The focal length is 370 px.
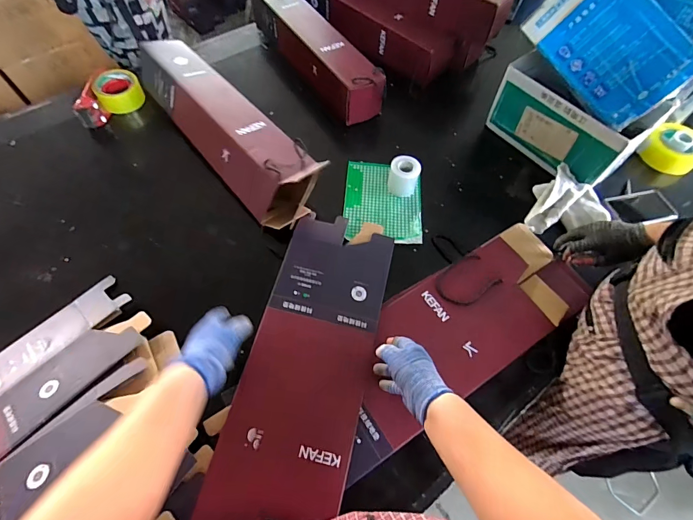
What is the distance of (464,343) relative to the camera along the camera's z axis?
2.067 ft

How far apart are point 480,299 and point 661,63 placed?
461 millimetres

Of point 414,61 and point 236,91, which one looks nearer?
point 236,91

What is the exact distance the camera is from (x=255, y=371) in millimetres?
586

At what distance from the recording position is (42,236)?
0.71m

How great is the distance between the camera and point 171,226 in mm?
753

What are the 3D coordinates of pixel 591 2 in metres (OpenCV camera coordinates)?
(0.394, -0.415, 0.588)

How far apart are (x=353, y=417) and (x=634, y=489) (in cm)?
118.6

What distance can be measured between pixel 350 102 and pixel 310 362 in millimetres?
555

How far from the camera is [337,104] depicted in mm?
835

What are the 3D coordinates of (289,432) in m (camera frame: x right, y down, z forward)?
(-0.085, 0.261, 0.552)

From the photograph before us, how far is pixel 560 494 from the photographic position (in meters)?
0.35

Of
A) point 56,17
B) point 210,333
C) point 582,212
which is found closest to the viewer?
point 210,333

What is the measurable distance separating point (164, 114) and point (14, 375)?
61.9 centimetres

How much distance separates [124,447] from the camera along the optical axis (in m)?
0.33

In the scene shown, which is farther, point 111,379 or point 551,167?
point 551,167

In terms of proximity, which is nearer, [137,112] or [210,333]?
[210,333]

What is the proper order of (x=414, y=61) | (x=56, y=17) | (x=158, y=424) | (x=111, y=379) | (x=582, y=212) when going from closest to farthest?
1. (x=158, y=424)
2. (x=111, y=379)
3. (x=582, y=212)
4. (x=414, y=61)
5. (x=56, y=17)

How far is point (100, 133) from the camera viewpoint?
2.753 feet

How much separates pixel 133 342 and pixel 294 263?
28.8 cm

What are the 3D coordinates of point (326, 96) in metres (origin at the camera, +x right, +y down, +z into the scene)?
(-0.047, -0.386, 0.863)

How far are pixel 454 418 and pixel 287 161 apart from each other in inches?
19.95

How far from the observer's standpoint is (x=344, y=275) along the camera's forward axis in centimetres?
67.5
